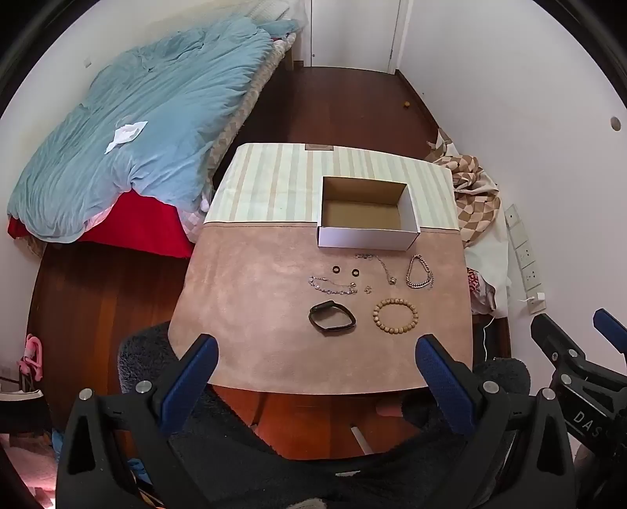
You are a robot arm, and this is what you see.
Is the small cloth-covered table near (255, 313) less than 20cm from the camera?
no
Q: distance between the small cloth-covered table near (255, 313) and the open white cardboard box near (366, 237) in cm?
23.9cm
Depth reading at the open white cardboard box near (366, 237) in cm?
42.4cm
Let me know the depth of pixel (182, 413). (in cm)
7.0cm
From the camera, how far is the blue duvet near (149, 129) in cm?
40.6cm
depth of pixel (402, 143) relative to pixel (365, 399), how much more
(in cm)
57.0cm
